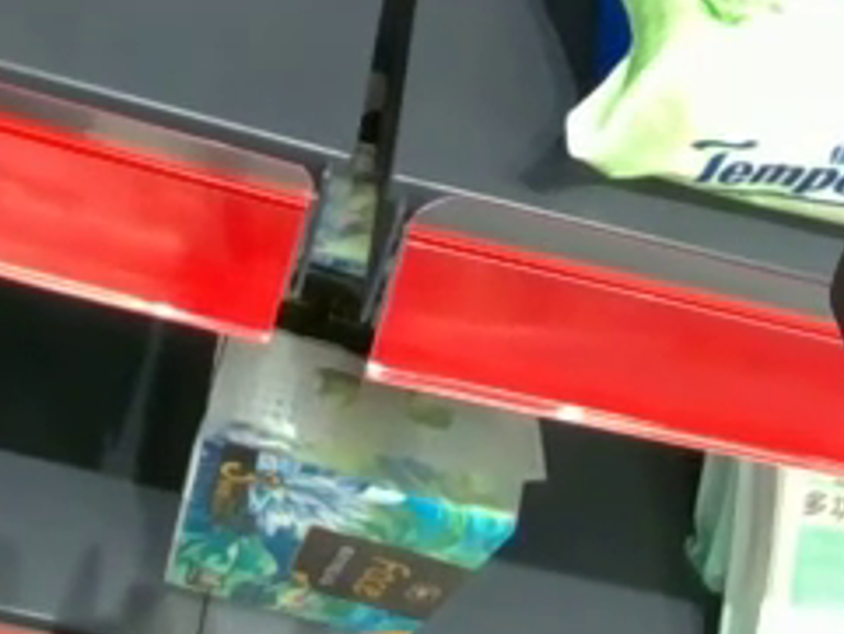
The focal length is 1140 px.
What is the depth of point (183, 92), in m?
0.258
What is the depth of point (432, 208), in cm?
26.6
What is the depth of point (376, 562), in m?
0.541
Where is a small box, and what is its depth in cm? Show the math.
Position in the image: (355, 478)
Edges: (198, 451), (509, 535)
Size in the image = sqrt((509 - 198)^2 + (535 - 451)^2) = 322 px
Actual size ≈ 13.7 cm
Depth = focal length * actual size / size in the image = 1140 * 13.7 / 322 = 48.5 cm
